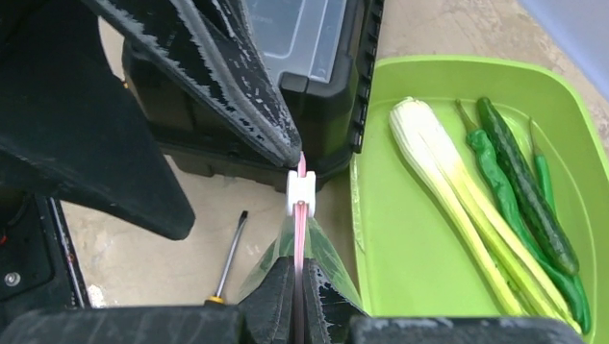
Seen from the camera, the point at x=484, y=15 lies at a depth of 627 millimetres.
From the camera's viewpoint, the closer of the point at x=475, y=211 and the point at x=199, y=91 is the point at x=199, y=91.
From the lens, the point at x=81, y=93 is about 137 millimetres away.
The 3D distance between the point at x=484, y=15 and the point at x=475, y=211 comes to 338 millimetres.
Seen from the camera, the point at x=589, y=319 lies at a depth of 434 millimetres.
Of the point at x=25, y=139 and the point at x=79, y=10, the more remote from the camera is the point at x=79, y=10.
The direct distance between the point at x=25, y=139 and the point at x=199, y=91 works out to 55 millimetres.
